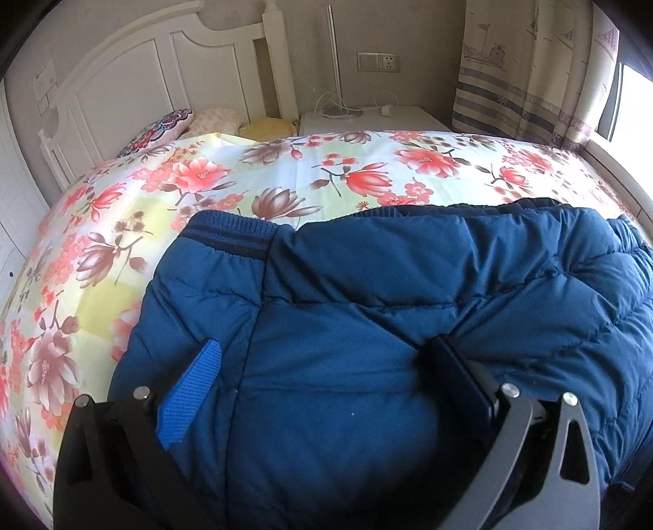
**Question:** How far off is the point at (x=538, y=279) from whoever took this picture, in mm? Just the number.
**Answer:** 102

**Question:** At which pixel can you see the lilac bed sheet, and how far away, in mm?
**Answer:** Not in view.

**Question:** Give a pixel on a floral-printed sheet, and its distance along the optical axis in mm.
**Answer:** (x=229, y=179), 281 mm

